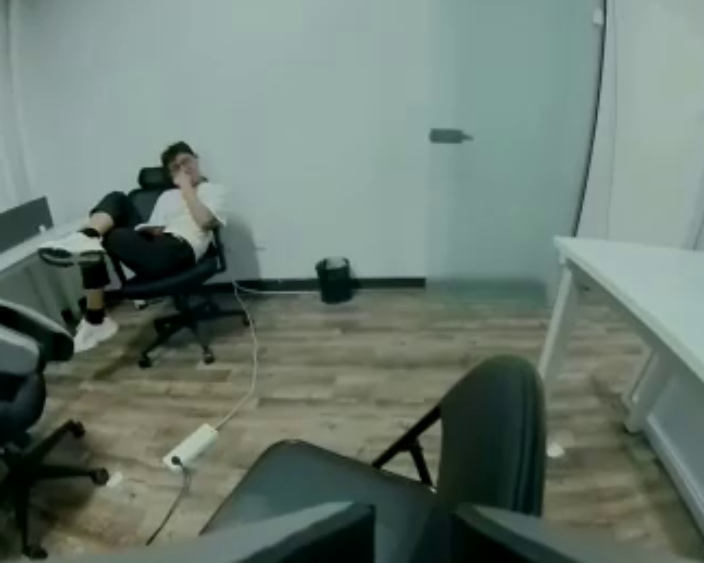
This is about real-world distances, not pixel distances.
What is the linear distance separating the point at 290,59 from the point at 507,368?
2093 mm

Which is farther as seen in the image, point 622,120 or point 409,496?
point 622,120

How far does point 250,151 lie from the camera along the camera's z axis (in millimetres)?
2049

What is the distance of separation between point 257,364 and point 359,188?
1179 millimetres

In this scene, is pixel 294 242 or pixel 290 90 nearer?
pixel 290 90

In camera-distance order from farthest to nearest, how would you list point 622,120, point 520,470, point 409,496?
1. point 622,120
2. point 409,496
3. point 520,470

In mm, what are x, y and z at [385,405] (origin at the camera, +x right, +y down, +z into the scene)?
(130, 508, 1278)

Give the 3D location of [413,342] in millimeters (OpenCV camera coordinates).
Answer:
(323, 318, 1682)

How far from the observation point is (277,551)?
0.197ft

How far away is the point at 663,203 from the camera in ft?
5.368

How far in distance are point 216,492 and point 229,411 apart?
1.314ft

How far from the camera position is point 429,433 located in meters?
1.110

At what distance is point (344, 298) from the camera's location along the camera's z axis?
7.207 feet

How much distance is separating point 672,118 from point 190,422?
3.239 meters

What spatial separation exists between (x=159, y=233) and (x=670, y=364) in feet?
6.446

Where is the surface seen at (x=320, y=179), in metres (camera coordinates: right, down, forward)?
(-0.200, -0.629, 2.049)

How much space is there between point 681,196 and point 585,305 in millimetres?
991

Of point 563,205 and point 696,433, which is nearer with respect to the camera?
point 696,433

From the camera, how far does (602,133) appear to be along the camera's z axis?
166.2 cm

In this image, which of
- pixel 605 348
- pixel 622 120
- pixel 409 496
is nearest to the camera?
pixel 409 496

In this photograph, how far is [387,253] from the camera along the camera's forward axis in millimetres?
2159

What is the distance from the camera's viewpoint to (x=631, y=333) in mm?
1534

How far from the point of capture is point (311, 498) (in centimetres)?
54.5
